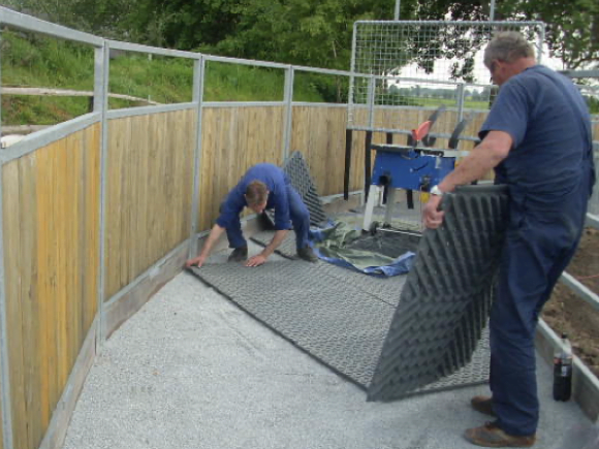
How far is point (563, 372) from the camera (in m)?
4.250
